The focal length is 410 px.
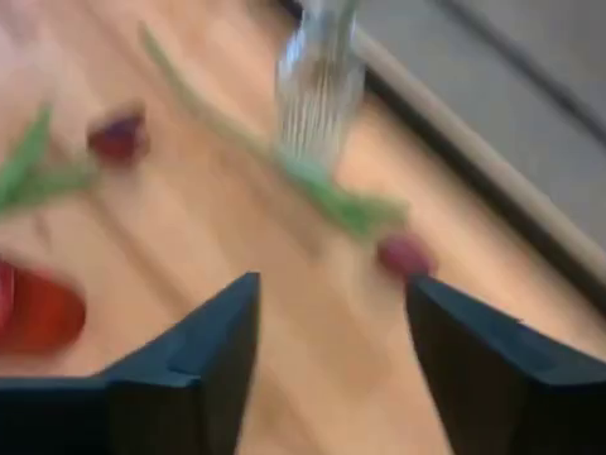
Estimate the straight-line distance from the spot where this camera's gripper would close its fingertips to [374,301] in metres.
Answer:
0.20

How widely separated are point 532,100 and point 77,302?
1579 mm

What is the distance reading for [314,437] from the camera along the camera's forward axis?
0.27 metres

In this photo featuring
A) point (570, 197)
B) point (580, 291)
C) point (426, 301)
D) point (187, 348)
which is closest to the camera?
point (187, 348)

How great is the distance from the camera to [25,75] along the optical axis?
0.35 m

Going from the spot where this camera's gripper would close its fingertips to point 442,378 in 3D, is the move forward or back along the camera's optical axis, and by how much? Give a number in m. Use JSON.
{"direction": "back", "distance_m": 0.023}

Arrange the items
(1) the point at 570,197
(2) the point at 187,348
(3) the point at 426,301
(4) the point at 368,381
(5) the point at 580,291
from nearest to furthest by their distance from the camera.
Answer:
(2) the point at 187,348, (3) the point at 426,301, (4) the point at 368,381, (5) the point at 580,291, (1) the point at 570,197

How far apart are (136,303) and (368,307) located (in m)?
0.17

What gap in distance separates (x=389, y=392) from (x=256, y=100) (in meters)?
0.26

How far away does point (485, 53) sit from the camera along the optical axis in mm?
1484

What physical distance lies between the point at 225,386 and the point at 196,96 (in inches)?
12.87

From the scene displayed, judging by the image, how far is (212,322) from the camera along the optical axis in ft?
0.24

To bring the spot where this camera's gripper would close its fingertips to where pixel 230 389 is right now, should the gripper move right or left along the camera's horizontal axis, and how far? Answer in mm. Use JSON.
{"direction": "left", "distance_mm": 24}

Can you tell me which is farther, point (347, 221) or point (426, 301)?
point (347, 221)

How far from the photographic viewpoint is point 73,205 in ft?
1.04

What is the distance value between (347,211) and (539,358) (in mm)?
260

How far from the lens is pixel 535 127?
1.39m

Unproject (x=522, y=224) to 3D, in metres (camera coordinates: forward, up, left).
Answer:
(0.327, 0.003, -0.177)

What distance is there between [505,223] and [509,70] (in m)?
1.39

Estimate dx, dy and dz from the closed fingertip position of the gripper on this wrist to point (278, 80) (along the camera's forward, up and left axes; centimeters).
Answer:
(16.0, 11.4, 2.7)

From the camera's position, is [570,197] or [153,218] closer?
[153,218]

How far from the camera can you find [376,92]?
14.26 inches

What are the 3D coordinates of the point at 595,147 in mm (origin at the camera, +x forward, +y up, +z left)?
(1378, 274, -999)

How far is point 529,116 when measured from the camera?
1402mm

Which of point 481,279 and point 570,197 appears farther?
point 570,197

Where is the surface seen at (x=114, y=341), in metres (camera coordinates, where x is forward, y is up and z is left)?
(0.285, -0.080, 0.131)

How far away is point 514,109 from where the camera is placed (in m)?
1.41
